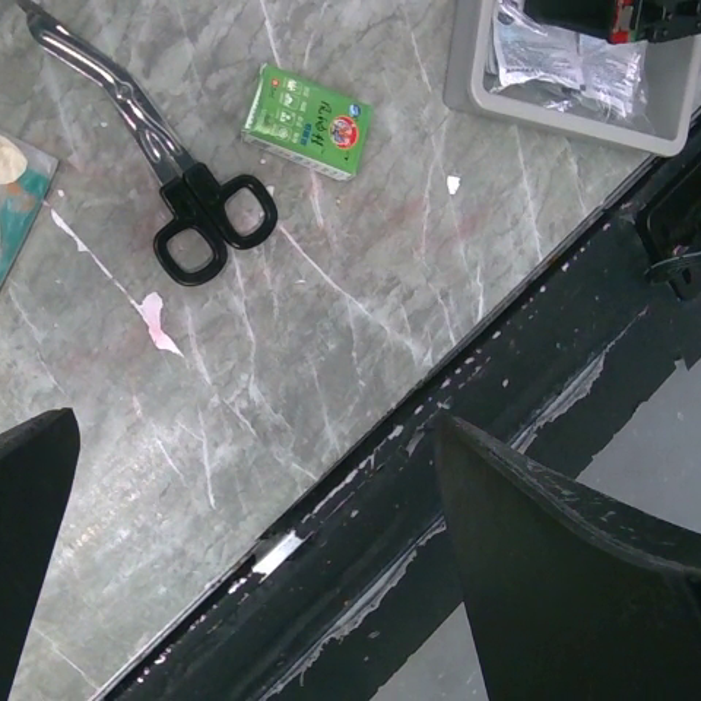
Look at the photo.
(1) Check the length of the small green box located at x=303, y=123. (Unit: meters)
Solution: 0.058 m
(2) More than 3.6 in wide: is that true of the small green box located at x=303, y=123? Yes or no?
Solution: No
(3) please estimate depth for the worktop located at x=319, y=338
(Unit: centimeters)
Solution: 33.0 cm
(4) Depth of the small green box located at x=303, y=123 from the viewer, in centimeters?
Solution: 29.0 cm
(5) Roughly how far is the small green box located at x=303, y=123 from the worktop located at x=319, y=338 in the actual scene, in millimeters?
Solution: 106 mm
